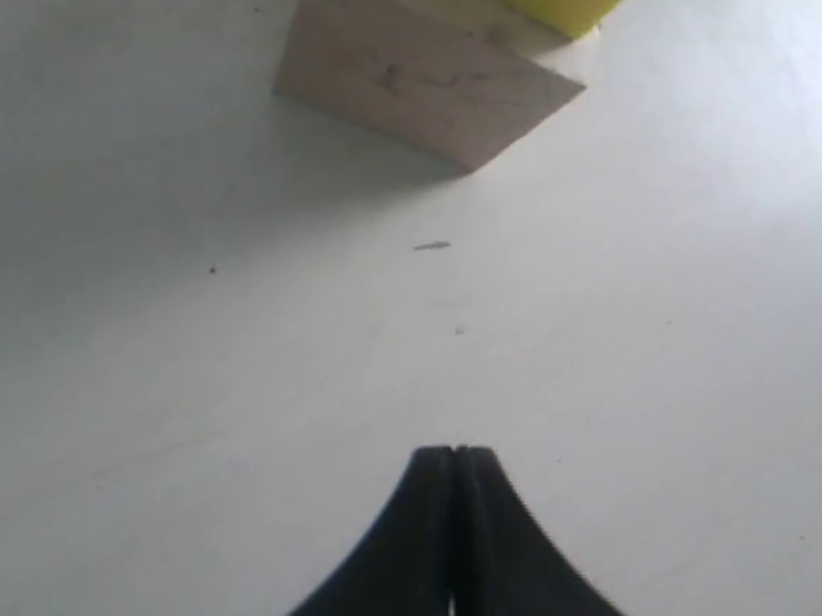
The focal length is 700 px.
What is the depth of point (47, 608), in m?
0.205
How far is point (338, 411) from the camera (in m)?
0.241
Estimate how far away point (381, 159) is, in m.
0.258
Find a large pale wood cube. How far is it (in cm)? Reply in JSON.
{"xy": [453, 78], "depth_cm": 20.7}
